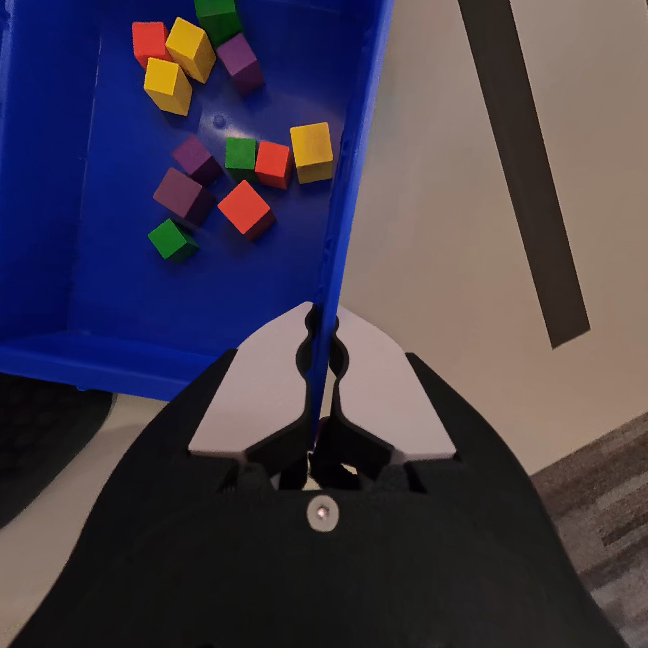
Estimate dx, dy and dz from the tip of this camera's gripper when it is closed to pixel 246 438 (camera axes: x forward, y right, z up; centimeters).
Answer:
(-7.8, -1.8, -3.6)

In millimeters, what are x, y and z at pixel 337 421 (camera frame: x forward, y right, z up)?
(71, 4, -25)

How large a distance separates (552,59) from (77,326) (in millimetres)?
463

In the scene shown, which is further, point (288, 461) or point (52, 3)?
point (52, 3)

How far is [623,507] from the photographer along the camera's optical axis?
1.263 m

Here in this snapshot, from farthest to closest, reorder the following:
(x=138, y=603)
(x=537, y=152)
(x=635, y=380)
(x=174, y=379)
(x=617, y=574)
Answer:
1. (x=617, y=574)
2. (x=635, y=380)
3. (x=537, y=152)
4. (x=174, y=379)
5. (x=138, y=603)

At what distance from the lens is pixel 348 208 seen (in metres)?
0.115

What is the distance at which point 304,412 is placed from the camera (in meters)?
0.073

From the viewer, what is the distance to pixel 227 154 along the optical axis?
0.178 m

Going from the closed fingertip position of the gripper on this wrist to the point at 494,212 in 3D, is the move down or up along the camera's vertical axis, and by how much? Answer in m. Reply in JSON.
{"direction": "up", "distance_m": 0.096}

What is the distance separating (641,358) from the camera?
0.295 m

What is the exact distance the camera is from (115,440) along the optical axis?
0.728ft

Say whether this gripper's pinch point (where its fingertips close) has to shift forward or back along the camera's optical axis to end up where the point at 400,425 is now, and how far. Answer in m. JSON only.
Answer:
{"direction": "back", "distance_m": 0.074}

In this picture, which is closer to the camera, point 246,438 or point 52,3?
point 246,438

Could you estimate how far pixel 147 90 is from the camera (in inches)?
6.93

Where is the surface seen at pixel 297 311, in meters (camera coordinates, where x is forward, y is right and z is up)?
(0.117, -0.012, 0.005)

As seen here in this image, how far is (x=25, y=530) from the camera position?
21.9 cm

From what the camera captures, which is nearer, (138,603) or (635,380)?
(138,603)

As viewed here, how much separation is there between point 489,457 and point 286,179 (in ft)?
0.634

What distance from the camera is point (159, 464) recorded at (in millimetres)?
60

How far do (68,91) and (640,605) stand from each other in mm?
2592

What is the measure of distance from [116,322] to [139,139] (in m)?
0.133

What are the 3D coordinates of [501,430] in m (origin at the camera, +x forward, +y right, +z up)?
(0.277, 0.180, -0.108)

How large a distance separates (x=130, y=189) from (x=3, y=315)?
11.1 centimetres

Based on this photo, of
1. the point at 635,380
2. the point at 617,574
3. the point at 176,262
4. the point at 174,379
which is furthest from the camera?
the point at 617,574

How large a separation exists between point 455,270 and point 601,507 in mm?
1758

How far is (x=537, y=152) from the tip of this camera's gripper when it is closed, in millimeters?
274
